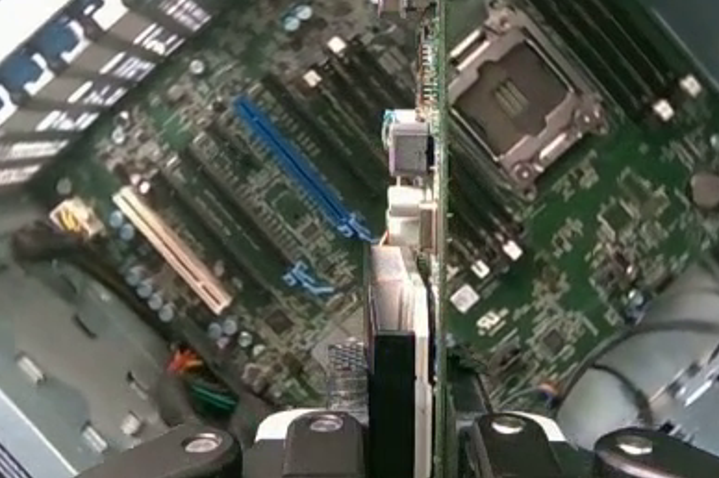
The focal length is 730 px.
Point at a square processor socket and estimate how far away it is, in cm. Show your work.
Position in the image: (529, 104)
Edges: (470, 36), (567, 150)
Span in pixels = √((567 - 470)² + (150 - 36)²) = 150 px
Actual span ≈ 8.5 cm
Depth = focal length × actual span / span in pixels = 730 × 8.5 / 150 = 41.4 cm
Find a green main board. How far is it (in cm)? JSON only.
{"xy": [612, 225], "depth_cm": 41.8}
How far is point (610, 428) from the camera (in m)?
0.444
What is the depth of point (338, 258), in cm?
41.3
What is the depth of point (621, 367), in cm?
43.0
